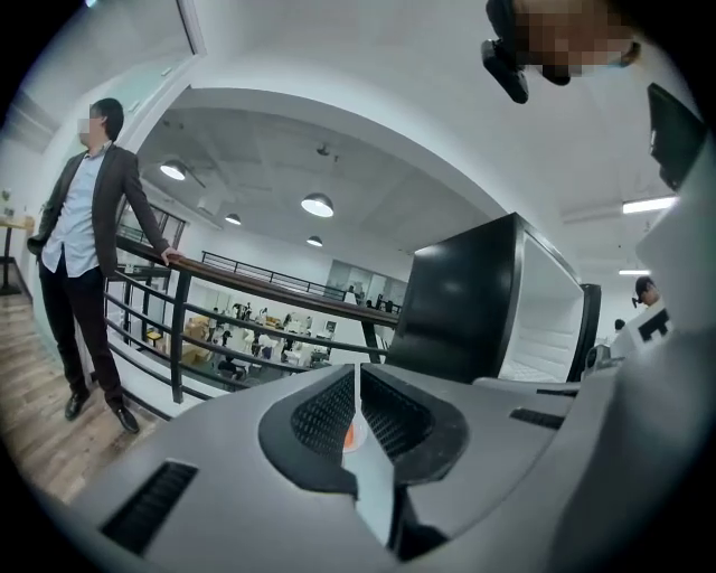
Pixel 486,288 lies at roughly 22 cm from the camera.
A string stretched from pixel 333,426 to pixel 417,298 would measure 39 cm.
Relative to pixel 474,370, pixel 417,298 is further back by 23 cm.
